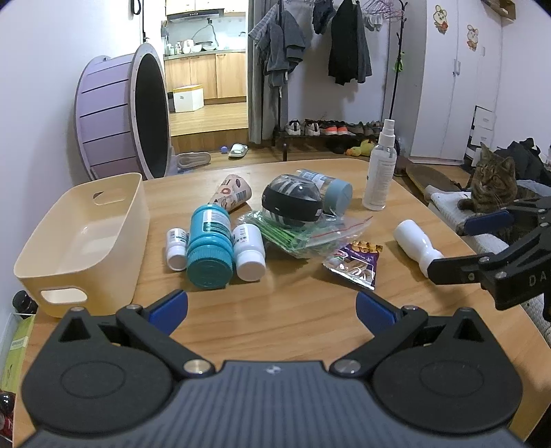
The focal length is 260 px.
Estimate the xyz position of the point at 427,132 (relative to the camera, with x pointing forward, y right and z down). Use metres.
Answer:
(1.740, 1.275, -0.818)

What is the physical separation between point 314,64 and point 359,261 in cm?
203.5

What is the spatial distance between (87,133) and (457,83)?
8.378 ft

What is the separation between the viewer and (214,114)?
8.414 ft

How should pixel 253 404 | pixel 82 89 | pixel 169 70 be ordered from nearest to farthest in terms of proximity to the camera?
pixel 253 404, pixel 82 89, pixel 169 70

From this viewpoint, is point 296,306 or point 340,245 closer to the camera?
point 296,306

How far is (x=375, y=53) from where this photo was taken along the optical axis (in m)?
1.716

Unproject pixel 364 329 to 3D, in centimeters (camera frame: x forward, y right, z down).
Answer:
(20.8, 8.1, 8.8)

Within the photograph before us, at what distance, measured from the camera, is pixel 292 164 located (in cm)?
49.4

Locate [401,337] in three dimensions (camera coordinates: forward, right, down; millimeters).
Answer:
(70, 41, 34)

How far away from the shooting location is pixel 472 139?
180.3 centimetres

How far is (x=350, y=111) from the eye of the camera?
6.625 feet

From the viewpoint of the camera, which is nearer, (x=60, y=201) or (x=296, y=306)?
(x=296, y=306)

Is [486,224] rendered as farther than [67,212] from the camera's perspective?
Yes

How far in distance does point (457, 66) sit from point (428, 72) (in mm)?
375

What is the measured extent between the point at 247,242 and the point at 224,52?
349.6cm

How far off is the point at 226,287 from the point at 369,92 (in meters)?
2.303

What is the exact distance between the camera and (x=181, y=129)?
6.919ft

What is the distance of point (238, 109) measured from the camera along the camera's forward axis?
106.96 inches

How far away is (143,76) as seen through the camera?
118.8 cm

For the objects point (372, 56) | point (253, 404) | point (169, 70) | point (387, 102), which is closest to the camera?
point (253, 404)

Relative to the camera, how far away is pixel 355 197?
0.398m

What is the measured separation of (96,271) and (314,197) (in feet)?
0.746
